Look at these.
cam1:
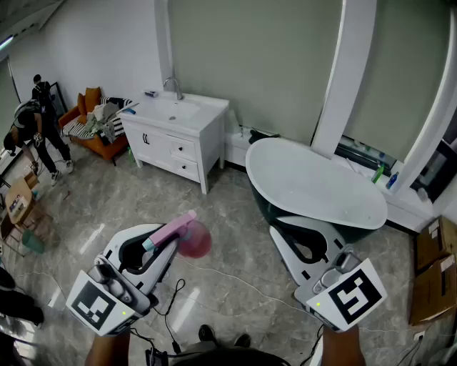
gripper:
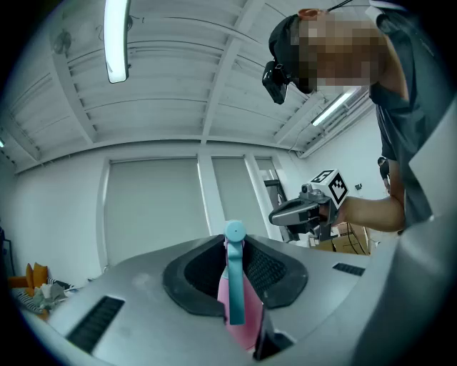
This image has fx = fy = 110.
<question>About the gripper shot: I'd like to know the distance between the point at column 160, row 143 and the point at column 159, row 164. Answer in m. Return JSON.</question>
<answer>{"estimate_m": 0.32}</answer>
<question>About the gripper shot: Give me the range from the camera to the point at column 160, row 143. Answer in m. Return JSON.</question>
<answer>{"estimate_m": 1.43}</answer>
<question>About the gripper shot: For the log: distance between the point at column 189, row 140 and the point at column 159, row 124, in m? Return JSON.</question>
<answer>{"estimate_m": 0.52}</answer>
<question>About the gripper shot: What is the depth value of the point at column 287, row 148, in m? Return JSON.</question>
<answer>{"estimate_m": 2.36}</answer>
